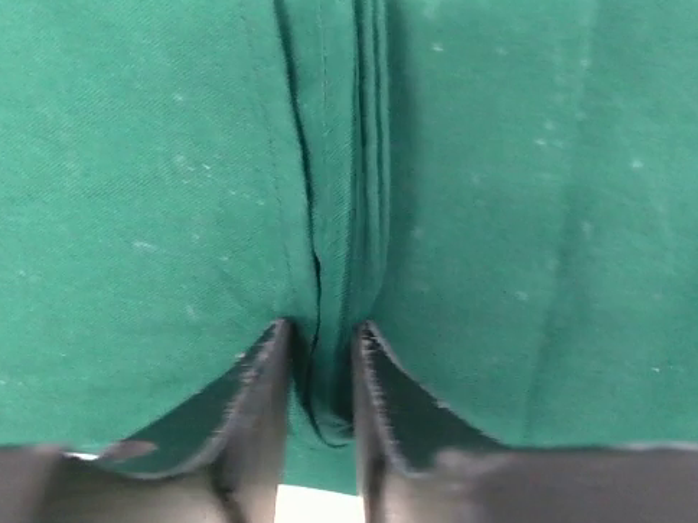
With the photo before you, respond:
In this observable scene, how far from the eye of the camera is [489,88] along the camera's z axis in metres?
0.132

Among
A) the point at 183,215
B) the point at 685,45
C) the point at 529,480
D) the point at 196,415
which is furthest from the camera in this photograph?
the point at 183,215

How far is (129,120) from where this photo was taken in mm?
141

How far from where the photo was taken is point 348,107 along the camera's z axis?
0.130m

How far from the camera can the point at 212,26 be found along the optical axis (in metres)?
0.131

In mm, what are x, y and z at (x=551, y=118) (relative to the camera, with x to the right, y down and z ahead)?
(48, -34, 131)

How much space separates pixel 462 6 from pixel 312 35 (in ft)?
0.115

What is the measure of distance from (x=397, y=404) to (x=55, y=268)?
112 millimetres

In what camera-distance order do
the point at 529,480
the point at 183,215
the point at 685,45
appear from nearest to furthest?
the point at 529,480
the point at 685,45
the point at 183,215

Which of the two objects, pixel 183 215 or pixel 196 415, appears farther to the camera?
pixel 183 215

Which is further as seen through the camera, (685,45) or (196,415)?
(685,45)

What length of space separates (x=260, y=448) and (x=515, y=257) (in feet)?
0.257

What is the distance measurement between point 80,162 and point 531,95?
11.5 cm

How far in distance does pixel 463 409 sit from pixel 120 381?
9.9cm

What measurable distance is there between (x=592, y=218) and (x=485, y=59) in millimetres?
46

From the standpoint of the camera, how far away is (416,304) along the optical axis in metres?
0.150

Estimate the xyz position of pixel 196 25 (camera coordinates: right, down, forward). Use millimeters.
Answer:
(-36, -56, 131)

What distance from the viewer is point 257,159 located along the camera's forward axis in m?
0.140

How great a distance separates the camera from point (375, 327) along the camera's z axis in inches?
5.42

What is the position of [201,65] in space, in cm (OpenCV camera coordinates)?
(-3.6, -4.8, 13.4)

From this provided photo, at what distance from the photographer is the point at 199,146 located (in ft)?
0.463

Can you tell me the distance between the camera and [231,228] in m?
0.147
